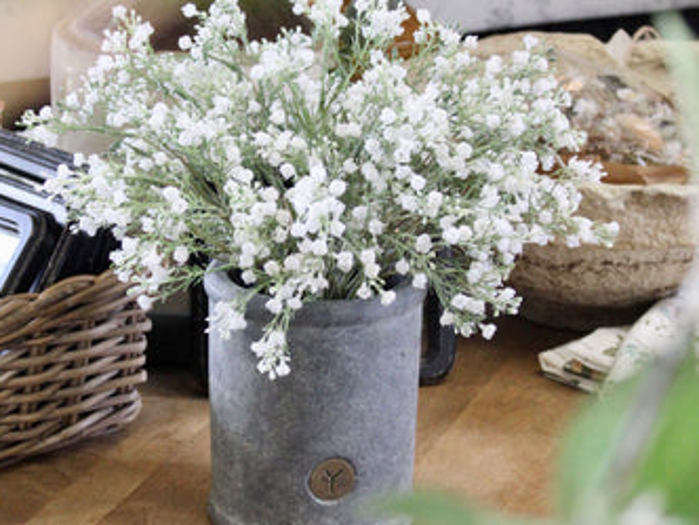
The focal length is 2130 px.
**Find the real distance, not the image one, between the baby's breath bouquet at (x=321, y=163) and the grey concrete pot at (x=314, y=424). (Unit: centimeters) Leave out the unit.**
19

